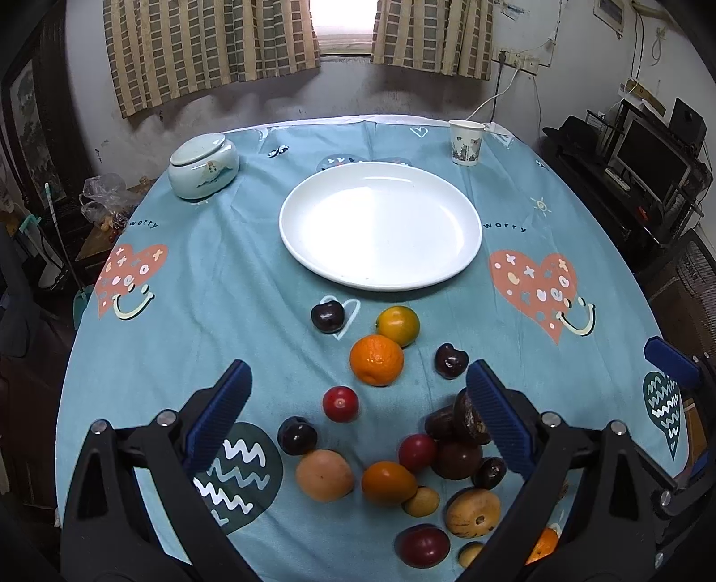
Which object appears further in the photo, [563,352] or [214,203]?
[214,203]

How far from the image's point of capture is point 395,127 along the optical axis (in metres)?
0.555

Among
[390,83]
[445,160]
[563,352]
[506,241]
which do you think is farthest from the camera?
[390,83]

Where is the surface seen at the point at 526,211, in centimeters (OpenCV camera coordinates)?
(28.0, -12.0, 38.5)

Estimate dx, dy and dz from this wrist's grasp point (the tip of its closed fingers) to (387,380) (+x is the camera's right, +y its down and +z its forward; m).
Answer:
(0.025, 0.045, 0.088)

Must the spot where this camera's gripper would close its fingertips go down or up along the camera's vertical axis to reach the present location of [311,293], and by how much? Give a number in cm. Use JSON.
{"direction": "up", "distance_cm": 2.5}

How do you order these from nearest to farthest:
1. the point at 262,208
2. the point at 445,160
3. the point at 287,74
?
the point at 262,208, the point at 445,160, the point at 287,74

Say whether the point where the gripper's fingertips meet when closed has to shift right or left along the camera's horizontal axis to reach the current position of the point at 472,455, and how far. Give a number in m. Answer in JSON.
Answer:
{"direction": "right", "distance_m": 0.088}

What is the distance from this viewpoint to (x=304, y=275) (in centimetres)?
30.6

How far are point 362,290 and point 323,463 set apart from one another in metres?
0.178

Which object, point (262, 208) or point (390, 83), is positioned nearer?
point (262, 208)

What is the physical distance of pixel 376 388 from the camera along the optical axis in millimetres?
234

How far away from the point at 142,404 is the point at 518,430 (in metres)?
0.316

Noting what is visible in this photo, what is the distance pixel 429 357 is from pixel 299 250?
17.7cm

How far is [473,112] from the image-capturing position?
0.967 m

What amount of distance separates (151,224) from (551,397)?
611mm

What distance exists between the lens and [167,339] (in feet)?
0.815

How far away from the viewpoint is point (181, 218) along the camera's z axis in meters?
0.376

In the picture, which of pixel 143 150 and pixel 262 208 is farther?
pixel 143 150

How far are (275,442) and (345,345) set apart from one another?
0.371 ft

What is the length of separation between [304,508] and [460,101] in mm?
1327

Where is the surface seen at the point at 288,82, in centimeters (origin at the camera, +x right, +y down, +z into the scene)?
(-27.3, -78.8, 84.1)

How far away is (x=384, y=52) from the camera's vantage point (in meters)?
0.694

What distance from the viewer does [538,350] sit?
0.823 ft

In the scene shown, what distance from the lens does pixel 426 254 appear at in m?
0.321

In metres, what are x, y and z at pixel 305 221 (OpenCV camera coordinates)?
(-0.069, -0.082, 0.352)

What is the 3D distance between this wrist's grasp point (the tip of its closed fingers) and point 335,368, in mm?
123
